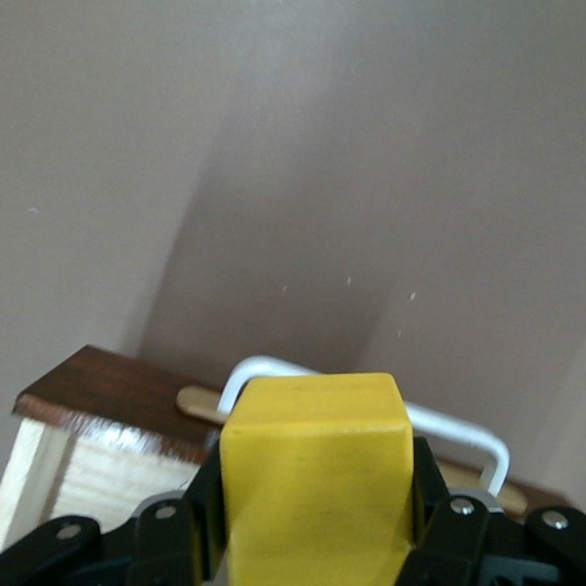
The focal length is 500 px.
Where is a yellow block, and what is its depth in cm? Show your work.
Pixel: (316, 447)
Endpoints: (224, 479), (410, 479)
Size in pixels = 410 − 224 = 186 px
True size ≈ 4.8 cm
Depth = focal length × true size ÷ size in pixels = 500 × 4.8 ÷ 186 = 12.9 cm
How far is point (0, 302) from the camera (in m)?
0.362
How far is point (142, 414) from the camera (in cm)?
22.6
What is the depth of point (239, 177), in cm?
36.9
